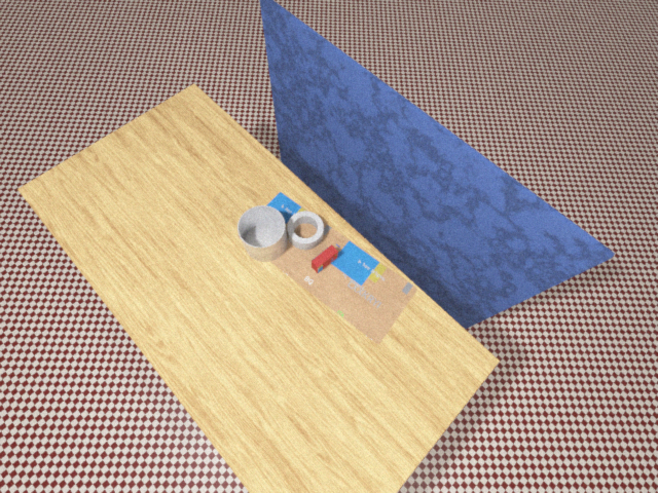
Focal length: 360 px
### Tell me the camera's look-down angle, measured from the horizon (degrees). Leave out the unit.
66

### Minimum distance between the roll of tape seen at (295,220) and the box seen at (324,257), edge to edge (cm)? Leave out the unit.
4.2

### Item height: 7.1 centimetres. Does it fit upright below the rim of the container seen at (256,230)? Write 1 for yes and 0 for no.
1

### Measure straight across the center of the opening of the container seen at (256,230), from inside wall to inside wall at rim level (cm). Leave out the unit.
12.8

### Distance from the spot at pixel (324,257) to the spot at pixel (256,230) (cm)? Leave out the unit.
24.1

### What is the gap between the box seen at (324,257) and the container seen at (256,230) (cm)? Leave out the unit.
9.7

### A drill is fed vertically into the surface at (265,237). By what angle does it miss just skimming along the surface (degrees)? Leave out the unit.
90

